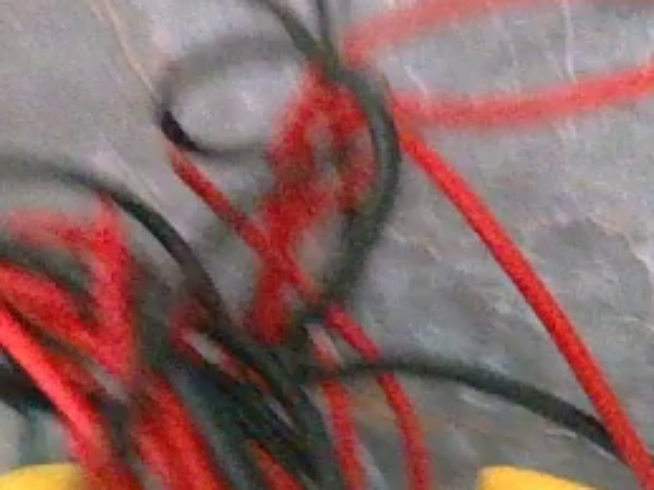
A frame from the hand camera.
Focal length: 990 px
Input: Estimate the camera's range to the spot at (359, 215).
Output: about 7.5in
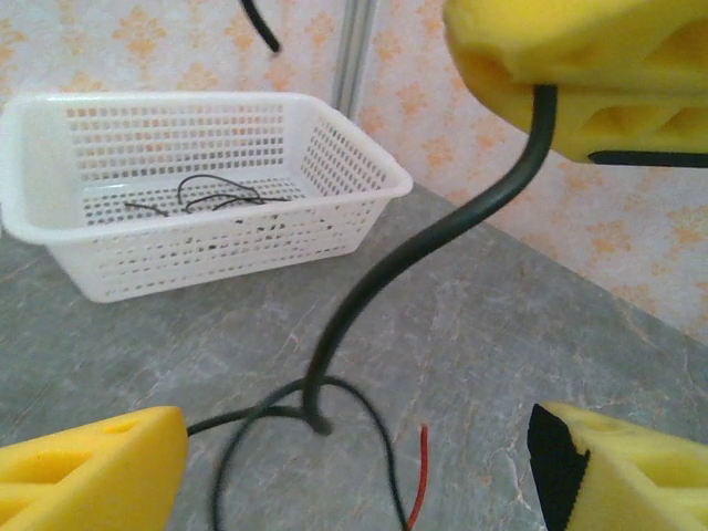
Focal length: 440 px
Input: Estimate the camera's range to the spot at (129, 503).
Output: about 2.9in
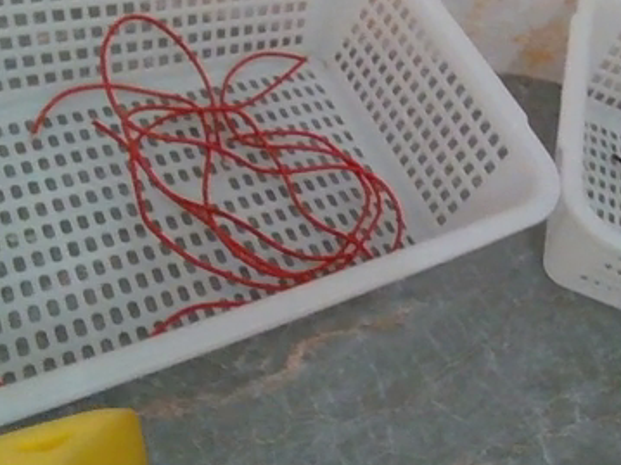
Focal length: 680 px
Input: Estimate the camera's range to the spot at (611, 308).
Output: about 18.4in
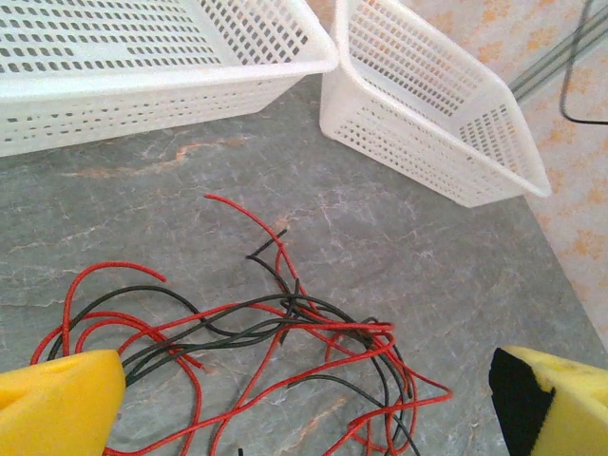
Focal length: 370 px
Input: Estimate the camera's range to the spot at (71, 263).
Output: about 10.0in
